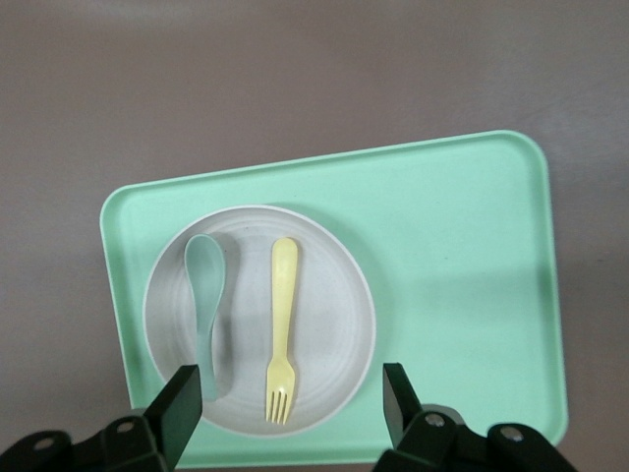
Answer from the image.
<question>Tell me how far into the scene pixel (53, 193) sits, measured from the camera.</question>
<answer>around 35.9 centimetres</answer>
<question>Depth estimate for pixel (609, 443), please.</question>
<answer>around 30.9 centimetres</answer>
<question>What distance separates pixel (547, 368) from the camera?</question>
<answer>around 30.8 centimetres</answer>
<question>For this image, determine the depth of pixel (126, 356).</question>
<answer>around 34.9 centimetres</answer>
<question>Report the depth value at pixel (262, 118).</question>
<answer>around 32.5 centimetres</answer>
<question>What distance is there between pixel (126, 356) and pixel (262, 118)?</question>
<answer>around 25.0 centimetres</answer>
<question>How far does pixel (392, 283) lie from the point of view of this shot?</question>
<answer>around 32.1 centimetres</answer>
